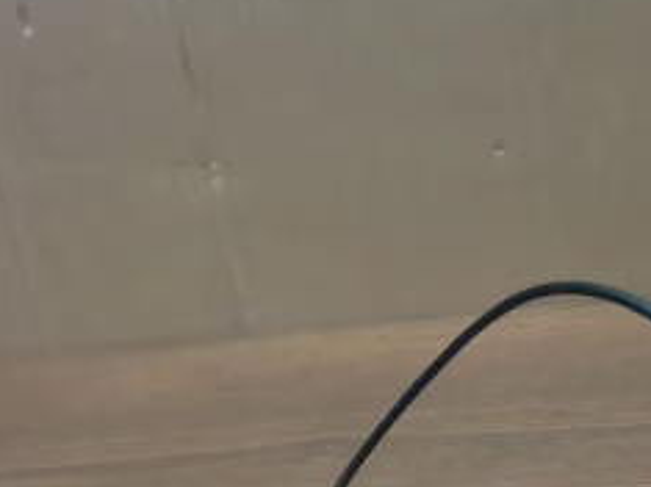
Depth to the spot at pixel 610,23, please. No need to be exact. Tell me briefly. Maybe 56 centimetres.
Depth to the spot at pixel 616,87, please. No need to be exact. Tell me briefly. Maybe 57 centimetres.
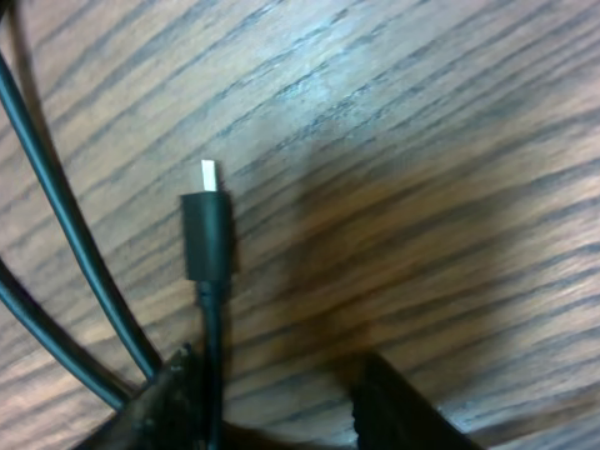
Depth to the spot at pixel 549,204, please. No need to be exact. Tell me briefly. Maybe 9 centimetres.
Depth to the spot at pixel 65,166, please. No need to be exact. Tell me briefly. Maybe 10 centimetres.
